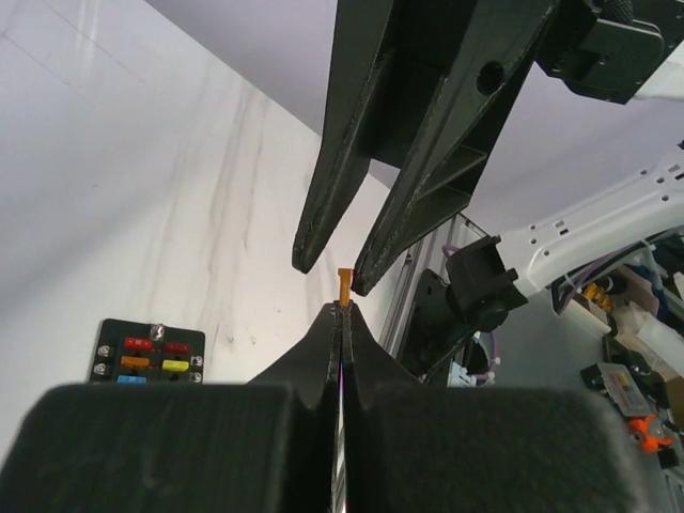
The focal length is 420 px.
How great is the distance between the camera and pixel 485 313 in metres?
0.457

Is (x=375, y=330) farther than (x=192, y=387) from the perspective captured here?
Yes

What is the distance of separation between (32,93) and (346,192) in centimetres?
45.8

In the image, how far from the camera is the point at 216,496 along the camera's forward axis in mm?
34

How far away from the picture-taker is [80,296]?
348 mm

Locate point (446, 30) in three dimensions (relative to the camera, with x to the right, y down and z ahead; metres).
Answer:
(0.035, -0.076, 0.138)

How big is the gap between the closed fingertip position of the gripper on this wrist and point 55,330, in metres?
0.281

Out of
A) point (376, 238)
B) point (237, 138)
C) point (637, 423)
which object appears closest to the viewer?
point (376, 238)

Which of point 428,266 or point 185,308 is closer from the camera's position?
point 185,308

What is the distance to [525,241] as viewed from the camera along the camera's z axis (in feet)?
1.447

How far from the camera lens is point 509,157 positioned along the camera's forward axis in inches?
26.65

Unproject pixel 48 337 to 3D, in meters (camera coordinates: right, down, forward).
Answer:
(-0.226, 0.061, 0.318)

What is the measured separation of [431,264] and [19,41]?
0.587 m

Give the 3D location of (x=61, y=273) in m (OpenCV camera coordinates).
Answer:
(-0.238, 0.012, 0.351)

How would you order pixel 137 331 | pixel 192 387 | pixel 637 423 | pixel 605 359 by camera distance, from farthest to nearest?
pixel 605 359 → pixel 637 423 → pixel 137 331 → pixel 192 387

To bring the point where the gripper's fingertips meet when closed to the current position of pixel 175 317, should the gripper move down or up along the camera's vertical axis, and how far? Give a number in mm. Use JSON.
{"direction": "down", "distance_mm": 36}

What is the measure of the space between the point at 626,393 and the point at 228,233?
0.635 m

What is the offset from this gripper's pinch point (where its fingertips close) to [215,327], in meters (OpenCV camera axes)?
(-0.114, 0.047, 0.246)

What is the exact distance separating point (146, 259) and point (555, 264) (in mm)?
403

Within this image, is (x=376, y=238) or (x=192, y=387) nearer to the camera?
(x=192, y=387)

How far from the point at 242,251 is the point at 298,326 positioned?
10.5 centimetres

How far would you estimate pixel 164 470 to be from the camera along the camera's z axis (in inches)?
1.23

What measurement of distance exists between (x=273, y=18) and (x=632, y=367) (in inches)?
32.53

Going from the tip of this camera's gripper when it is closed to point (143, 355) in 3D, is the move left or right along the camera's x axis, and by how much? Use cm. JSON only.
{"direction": "left", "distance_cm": 15.1}

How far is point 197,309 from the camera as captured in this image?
39.6 cm

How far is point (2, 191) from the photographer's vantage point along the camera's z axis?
0.363 metres

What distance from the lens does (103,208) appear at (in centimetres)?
40.5
